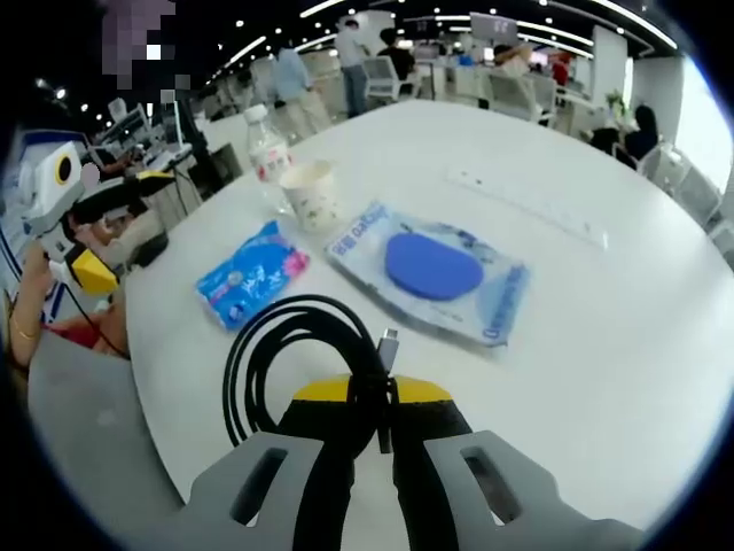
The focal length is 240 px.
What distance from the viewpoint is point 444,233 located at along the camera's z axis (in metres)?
0.278

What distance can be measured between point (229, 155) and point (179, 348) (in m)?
1.832

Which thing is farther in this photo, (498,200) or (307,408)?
(498,200)

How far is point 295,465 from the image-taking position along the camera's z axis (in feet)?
0.150

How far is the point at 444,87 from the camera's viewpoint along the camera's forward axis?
3.209 m

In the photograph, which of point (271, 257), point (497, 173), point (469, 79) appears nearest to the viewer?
point (271, 257)

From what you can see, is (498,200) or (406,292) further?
(498,200)

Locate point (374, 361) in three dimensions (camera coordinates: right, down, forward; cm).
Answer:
(0.1, 4.5, 11.6)

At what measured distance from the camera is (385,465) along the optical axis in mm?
136

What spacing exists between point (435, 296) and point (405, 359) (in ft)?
0.211

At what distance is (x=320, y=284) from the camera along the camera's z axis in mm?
260

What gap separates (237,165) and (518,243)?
6.534 feet

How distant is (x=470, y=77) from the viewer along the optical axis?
3.180m

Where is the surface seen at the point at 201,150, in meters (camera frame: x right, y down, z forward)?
(-0.551, -0.387, 0.573)

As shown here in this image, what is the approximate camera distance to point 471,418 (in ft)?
0.498

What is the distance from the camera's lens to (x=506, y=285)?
0.207m

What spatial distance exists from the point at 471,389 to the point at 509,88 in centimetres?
212.1

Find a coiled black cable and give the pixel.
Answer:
(293, 356)
